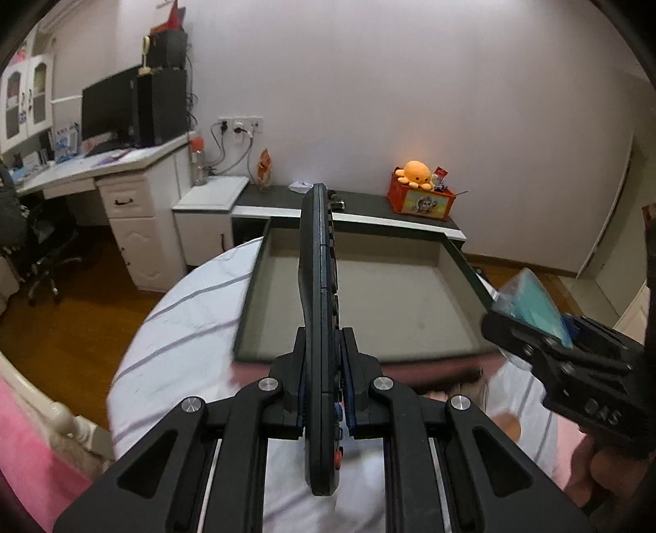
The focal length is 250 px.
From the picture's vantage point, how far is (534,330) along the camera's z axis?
97mm

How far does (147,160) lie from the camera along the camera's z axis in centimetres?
74.2

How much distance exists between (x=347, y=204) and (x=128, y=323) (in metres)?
1.292

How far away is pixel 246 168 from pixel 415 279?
1.235 metres

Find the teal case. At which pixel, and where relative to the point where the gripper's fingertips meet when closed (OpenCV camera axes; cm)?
(533, 304), offset (12.4, -1.5, -2.2)

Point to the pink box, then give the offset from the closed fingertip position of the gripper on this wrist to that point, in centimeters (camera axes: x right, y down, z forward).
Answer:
[369, 312], offset (5.9, 1.7, 17.2)

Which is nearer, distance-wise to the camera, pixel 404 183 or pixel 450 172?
pixel 404 183

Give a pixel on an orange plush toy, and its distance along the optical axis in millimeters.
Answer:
[416, 174], 1138 millimeters

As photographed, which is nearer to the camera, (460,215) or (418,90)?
(418,90)

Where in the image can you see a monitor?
[111,111]

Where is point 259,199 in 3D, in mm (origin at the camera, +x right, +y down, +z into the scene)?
(-312, -349, 1201)

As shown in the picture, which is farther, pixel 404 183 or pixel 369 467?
pixel 404 183

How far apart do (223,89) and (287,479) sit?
147.4 cm

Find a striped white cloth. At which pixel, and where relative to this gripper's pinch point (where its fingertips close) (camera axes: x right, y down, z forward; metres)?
(185,320), offset (-0.161, 0.025, 0.133)

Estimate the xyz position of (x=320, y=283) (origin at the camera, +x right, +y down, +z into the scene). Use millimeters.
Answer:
(0, 6, 107)

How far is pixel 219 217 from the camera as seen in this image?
3.506 feet

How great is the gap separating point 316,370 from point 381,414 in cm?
2.8

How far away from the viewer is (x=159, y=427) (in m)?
0.049

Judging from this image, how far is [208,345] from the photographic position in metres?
0.245

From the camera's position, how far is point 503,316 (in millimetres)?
114

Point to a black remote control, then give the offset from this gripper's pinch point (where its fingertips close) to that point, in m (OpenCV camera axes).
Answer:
(318,279), offset (-0.001, -0.031, -0.023)

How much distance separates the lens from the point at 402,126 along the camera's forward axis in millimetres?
1160

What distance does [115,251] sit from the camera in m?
1.347
